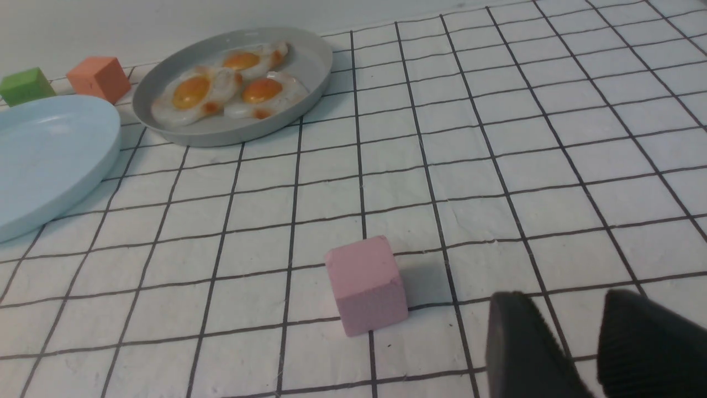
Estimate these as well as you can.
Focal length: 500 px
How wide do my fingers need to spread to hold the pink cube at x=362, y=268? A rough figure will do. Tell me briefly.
My estimate is 34 mm.

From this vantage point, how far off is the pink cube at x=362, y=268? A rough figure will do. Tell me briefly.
Close to 257 mm.

